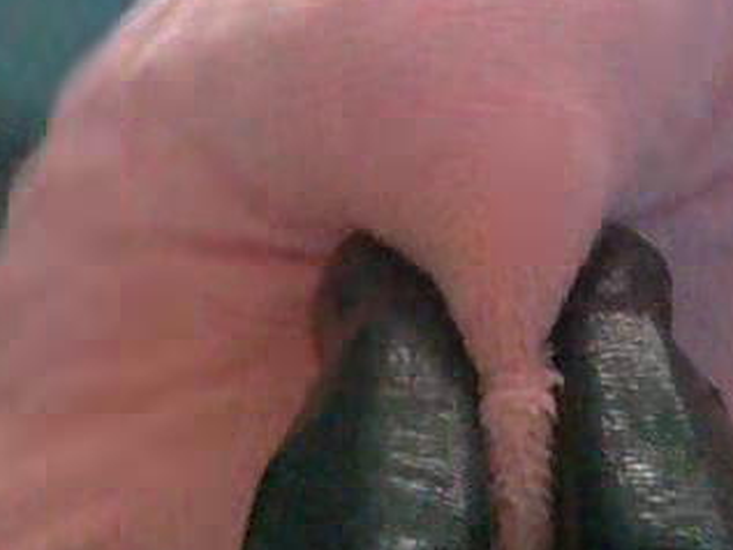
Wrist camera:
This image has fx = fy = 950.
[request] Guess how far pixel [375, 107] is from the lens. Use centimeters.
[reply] ~8.8 cm
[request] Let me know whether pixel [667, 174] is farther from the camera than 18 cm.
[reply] no
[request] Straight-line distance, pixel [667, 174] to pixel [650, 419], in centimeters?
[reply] ~4.0 cm
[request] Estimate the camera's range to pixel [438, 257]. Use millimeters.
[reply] ~77 mm
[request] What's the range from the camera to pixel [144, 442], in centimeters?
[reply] ~10.5 cm
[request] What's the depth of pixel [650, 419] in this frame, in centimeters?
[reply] ~6.3 cm
